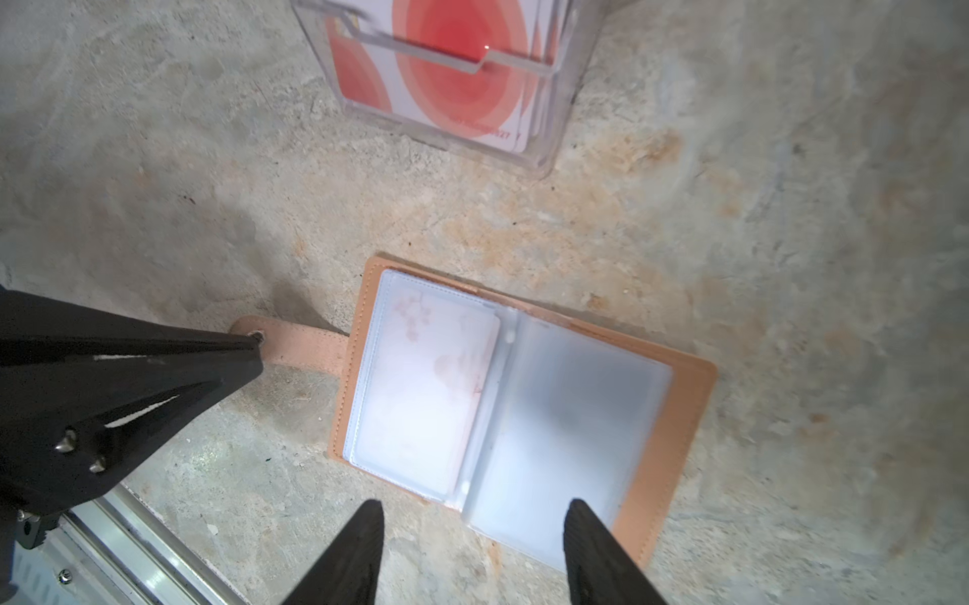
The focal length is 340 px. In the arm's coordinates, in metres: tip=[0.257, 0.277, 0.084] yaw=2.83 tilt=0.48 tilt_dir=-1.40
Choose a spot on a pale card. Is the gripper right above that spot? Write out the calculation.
Pale card: at (424, 392)
Where the gripper would land: (504, 432)
Error right in the picture ≈ -0.039 m
Error up in the picture ≈ 0.015 m
Picture right, in the arm's axes = (cos(yaw), sin(yaw)) = (cos(2.83), sin(2.83)) = (-0.952, 0.307)
Picture up, in the arm's axes = (-sin(yaw), cos(yaw)) = (-0.307, -0.952)
Move = error right · picture right + error up · picture up = -0.039 · (-0.952, 0.307) + 0.015 · (-0.307, -0.952) = (0.033, -0.026) m
New position = tip + move = (0.257, 0.277) + (0.033, -0.026) = (0.290, 0.251) m
Length of the move = √(0.033² + (-0.026)²) = 0.042 m
Lined up (within 0.02 m)? 0.042 ≥ 0.02, so no
